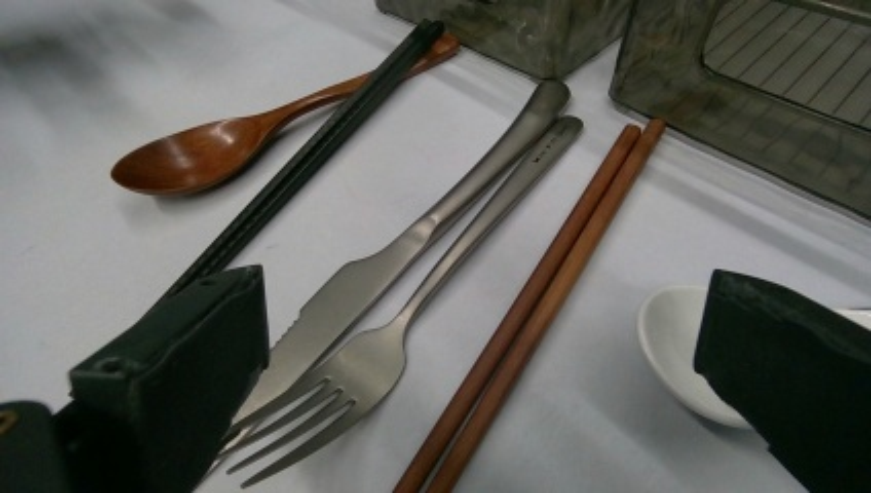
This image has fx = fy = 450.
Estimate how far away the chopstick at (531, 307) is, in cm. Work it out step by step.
Physical size ≈ 1.4 cm
Edges: (517, 298), (552, 321)
Apparent size = √((552 - 517)² + (321 - 298)²) = 42 px
Depth = focal length · physical size / apparent size = 450 · 1.4 / 42 = 15.0 cm
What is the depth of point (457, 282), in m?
0.162
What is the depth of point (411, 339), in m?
0.151
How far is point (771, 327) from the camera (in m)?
0.069
